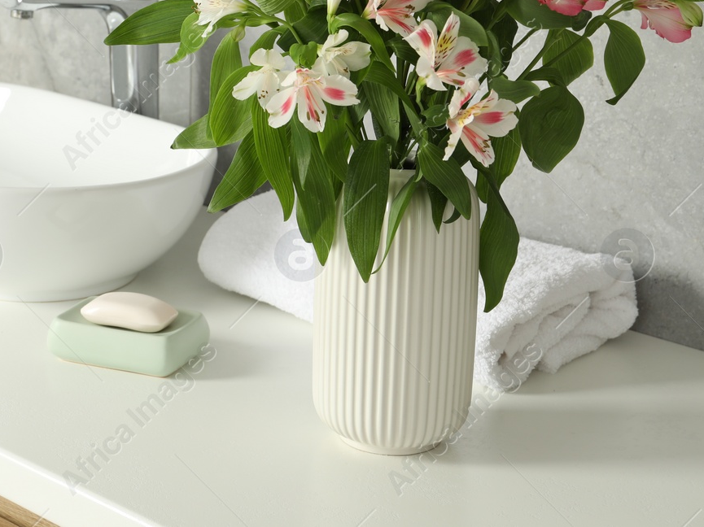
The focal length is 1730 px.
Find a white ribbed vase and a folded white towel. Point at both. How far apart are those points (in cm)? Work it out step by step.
White ribbed vase: pixel (397, 335), depth: about 117.0 cm
Folded white towel: pixel (507, 337), depth: about 128.3 cm
Offset across the image: about 9.9 cm
Depth offset = 128.3 - 117.0 = 11.3 cm
Total distance = sqrt(offset across the image^2 + depth offset^2) = sqrt(9.9^2 + 11.3^2) = 15.0 cm
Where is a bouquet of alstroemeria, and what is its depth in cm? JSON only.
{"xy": [400, 36], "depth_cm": 112.4}
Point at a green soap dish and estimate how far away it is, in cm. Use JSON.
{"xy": [128, 342], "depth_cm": 128.6}
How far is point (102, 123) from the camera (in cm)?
164.7
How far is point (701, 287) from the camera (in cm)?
137.5
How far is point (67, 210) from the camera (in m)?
1.342
